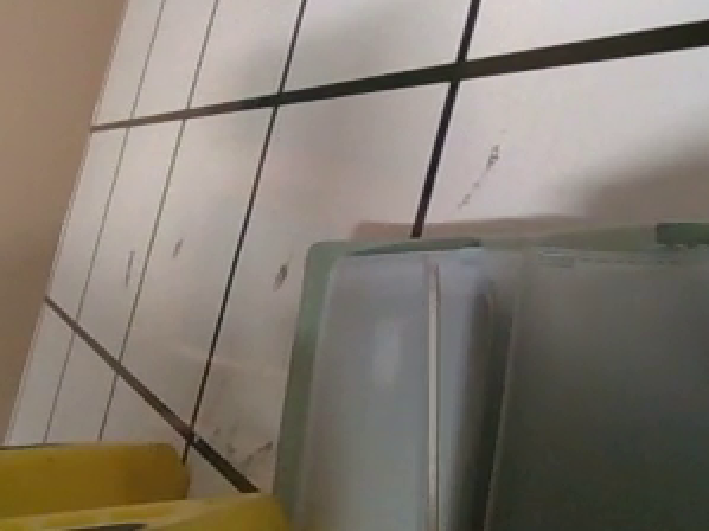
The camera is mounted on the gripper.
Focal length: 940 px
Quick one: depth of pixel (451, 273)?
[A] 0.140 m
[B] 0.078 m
A
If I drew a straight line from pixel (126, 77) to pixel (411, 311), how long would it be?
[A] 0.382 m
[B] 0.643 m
A
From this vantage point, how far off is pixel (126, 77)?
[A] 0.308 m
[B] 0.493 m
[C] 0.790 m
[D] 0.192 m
B
